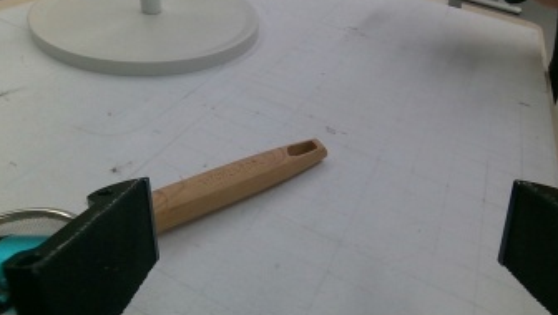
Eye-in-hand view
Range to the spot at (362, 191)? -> 221 millimeters.
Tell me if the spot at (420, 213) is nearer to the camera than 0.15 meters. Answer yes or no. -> No
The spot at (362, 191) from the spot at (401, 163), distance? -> I get 43 millimeters.
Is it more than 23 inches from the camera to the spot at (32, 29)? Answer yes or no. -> No
